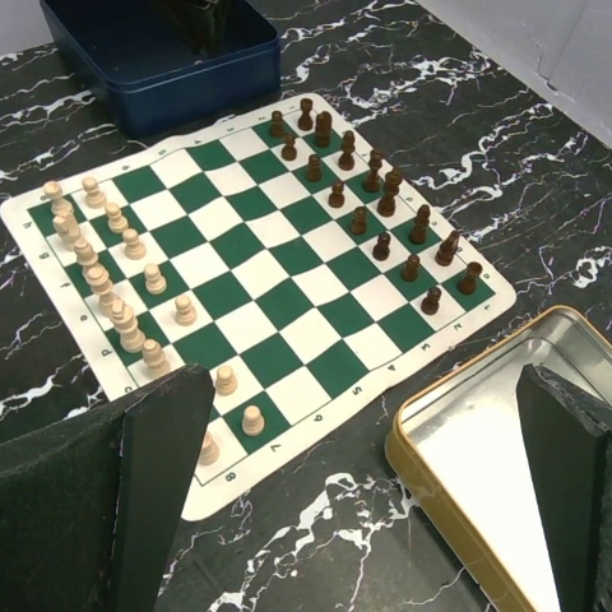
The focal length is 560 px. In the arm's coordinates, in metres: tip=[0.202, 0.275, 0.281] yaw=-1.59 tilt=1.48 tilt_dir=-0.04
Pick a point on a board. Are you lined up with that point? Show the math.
Board: pixel (319, 330)
Where the gripper would land if lowered straight down: (322, 565)
Offset right in the image: about -0.012 m
Offset up in the image: about 0.178 m
Image right, in the arm's axes = (cos(yaw), sin(yaw)) = (cos(-1.59), sin(-1.59)) = (-0.019, -1.000)
Image up, in the arm's axes = (-sin(yaw), cos(yaw)) = (1.000, -0.019)
Move = offset right * image right + offset up * image up = -0.012 * (-0.019, -1.000) + 0.178 * (1.000, -0.019) = (0.178, 0.009) m
New position = tip + move = (0.202, 0.275) + (0.178, 0.009) = (0.380, 0.284) m
Distance to move = sqrt(0.178^2 + 0.009^2) = 0.178 m
Lined up (within 0.02 m)? 0.178 >= 0.02, so no
